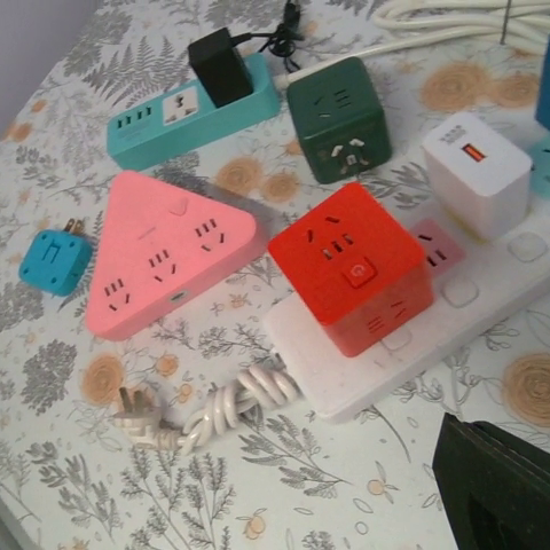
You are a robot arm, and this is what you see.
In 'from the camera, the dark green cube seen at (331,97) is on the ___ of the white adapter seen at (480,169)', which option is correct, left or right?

Left.

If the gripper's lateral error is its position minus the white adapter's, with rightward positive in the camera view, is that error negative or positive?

Negative.

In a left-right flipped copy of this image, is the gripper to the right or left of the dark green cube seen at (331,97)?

Right.

